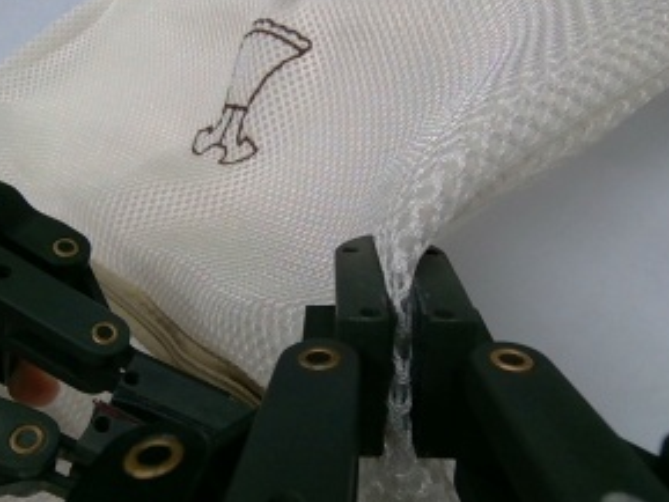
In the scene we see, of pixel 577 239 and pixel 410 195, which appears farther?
pixel 577 239

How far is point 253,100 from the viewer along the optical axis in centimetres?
23.3

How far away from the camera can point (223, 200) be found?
217 millimetres

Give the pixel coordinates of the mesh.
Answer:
[406,232]

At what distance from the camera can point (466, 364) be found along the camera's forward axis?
7.2 centimetres

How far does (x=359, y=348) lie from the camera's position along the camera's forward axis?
8.2 cm

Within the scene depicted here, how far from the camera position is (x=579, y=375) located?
15.1 cm

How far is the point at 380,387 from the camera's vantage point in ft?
0.272

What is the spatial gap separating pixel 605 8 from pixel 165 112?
205 millimetres

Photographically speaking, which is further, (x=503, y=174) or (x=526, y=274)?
(x=526, y=274)

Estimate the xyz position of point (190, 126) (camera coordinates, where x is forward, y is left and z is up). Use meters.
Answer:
(0.249, 0.070, 0.061)

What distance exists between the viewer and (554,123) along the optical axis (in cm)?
11.1

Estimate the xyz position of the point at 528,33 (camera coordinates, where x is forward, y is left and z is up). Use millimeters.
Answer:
(147, -57, 64)

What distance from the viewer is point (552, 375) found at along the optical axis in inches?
2.60

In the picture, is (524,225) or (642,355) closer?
(642,355)

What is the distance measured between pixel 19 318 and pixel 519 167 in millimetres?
121

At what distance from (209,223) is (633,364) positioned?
163mm

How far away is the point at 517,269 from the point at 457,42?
0.292 ft
